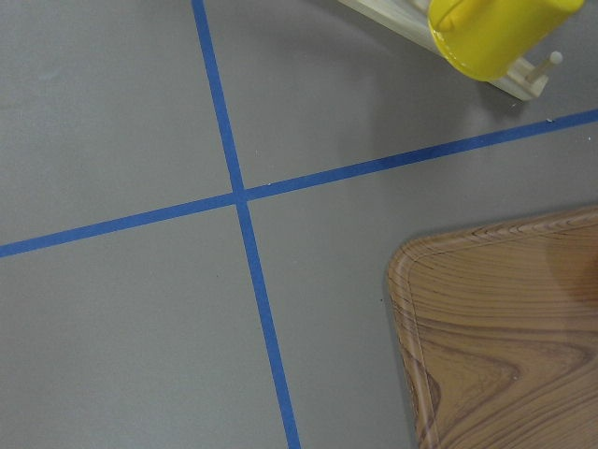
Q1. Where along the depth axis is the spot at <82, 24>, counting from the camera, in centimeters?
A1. Approximately 38.2 centimeters.

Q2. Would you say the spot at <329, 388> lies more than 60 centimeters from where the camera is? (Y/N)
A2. N

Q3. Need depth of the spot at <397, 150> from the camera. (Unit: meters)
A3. Approximately 0.365 meters.

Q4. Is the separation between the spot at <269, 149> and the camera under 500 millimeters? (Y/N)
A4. Y

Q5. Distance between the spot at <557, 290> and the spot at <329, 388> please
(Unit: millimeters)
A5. Around 199 millimeters.

